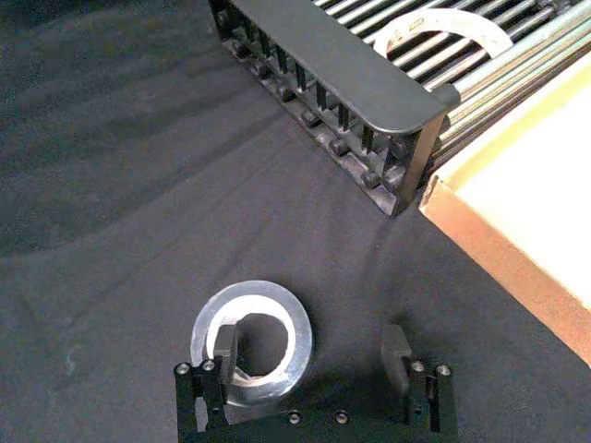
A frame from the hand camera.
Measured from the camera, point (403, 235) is 0.212 metres away.
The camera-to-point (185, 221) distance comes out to 0.232 metres.
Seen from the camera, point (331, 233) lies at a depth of 0.218 metres.
